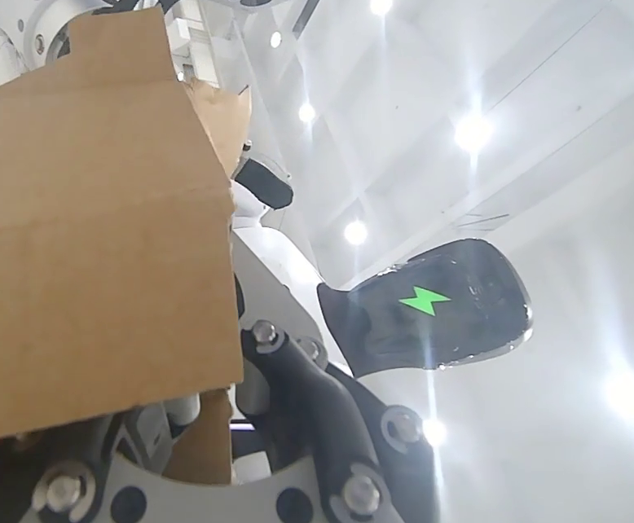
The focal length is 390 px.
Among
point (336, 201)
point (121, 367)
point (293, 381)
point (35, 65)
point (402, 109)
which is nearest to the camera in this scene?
point (121, 367)

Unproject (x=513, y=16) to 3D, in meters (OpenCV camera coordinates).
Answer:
(1.829, -2.270, 3.876)

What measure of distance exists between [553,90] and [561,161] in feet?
2.06

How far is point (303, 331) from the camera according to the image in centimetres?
9.7

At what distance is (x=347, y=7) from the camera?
16.283ft

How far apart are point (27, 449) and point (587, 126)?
14.708ft

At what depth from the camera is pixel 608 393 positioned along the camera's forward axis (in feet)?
11.23

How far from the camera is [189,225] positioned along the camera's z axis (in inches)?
2.46

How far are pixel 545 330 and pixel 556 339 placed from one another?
0.10 m

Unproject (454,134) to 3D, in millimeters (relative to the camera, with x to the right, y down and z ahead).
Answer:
(1416, -1338, 4415)

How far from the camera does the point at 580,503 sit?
11.121 feet

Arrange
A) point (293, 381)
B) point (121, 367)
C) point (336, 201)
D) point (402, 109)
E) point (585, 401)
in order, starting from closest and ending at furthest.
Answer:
point (121, 367), point (293, 381), point (585, 401), point (402, 109), point (336, 201)

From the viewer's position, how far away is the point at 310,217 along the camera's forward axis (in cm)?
547.8

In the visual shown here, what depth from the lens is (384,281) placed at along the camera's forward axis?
60.9cm

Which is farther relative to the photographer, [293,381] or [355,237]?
[355,237]

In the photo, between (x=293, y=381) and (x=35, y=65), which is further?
(x=35, y=65)

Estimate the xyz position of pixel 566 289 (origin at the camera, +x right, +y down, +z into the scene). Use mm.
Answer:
(2016, 220, 3720)

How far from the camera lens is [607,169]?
140.65 inches

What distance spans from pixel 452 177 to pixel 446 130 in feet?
1.68

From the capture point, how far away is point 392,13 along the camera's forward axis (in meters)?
4.61

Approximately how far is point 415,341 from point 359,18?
17.465 feet

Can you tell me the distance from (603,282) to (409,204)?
1905mm

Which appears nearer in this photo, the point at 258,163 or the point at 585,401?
the point at 258,163
